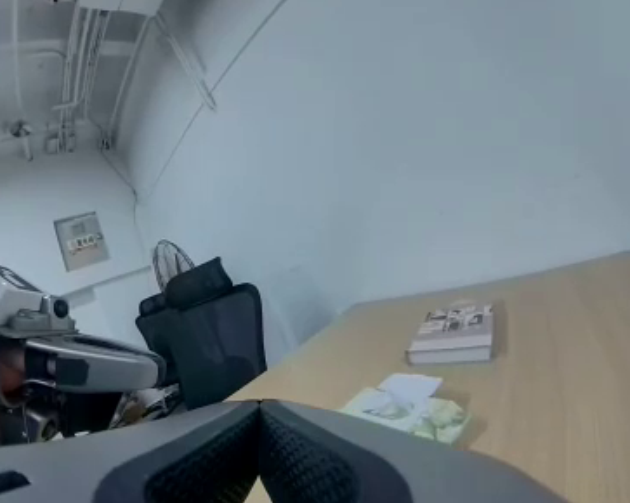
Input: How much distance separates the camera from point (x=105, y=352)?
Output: 5.7 inches
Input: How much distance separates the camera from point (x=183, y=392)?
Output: 39.4 inches
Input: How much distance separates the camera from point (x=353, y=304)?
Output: 47.5 inches
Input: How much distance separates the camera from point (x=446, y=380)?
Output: 17.0 inches
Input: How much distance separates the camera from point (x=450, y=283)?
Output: 35.7 inches
